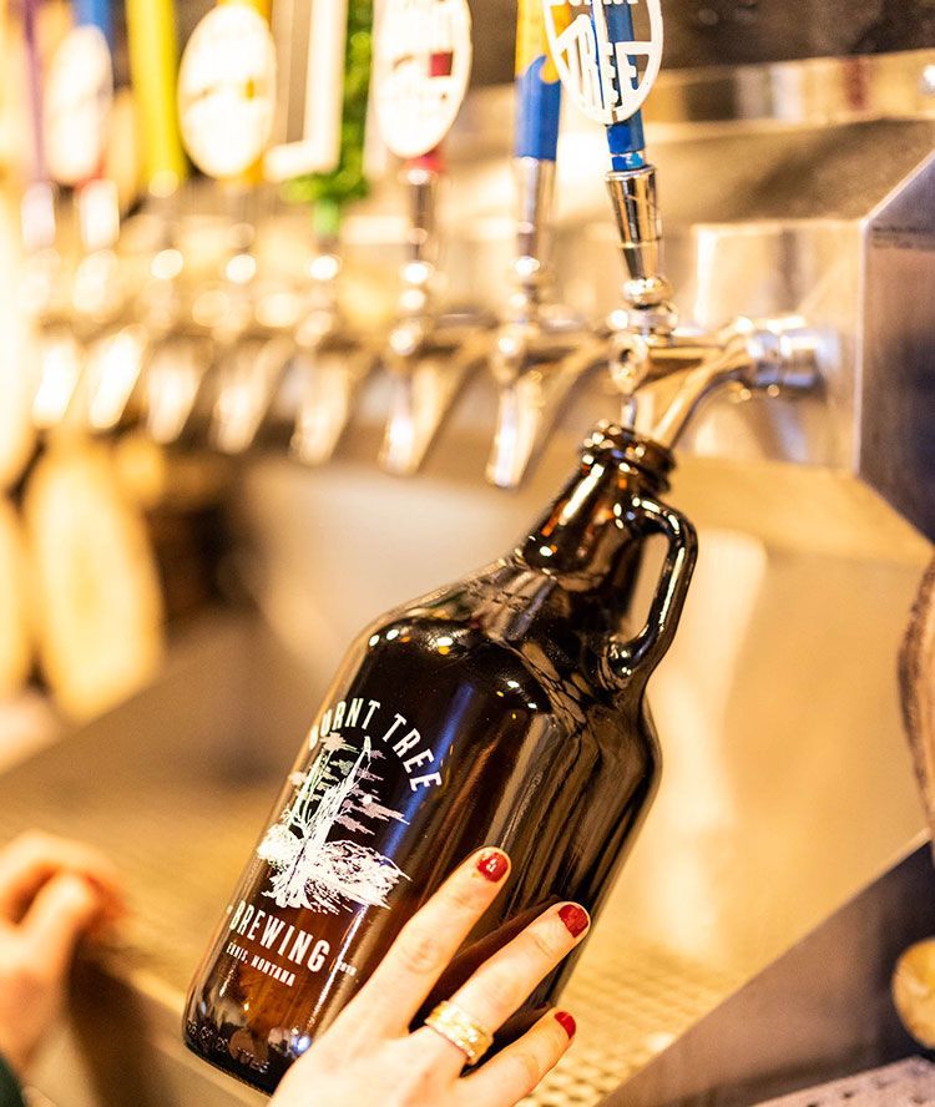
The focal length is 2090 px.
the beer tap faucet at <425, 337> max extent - 5.5 inches.
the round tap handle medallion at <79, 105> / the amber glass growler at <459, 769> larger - The amber glass growler.
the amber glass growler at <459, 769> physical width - 4.6 inches.
